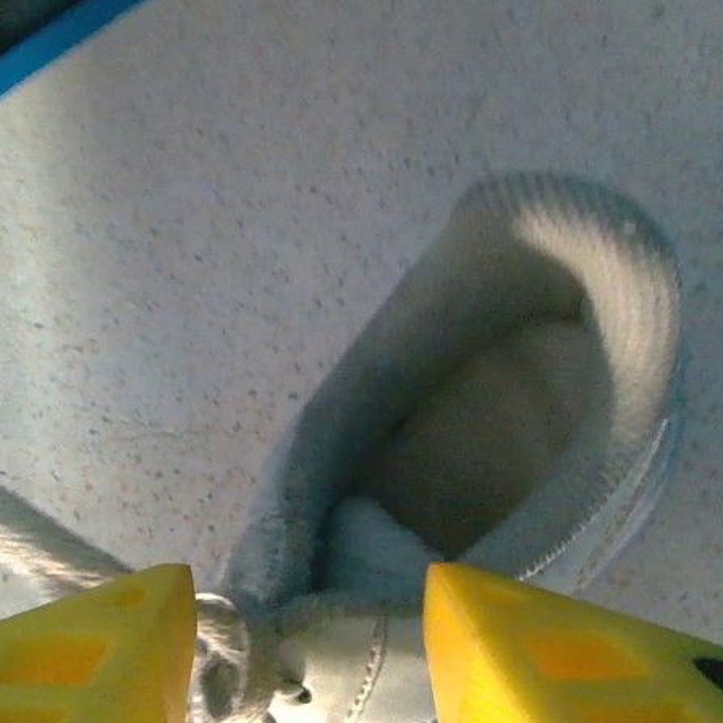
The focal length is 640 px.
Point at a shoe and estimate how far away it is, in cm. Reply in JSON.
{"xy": [494, 427], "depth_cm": 18.6}
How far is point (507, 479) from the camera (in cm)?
18.8
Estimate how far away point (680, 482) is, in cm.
19.4
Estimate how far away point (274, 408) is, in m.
0.259
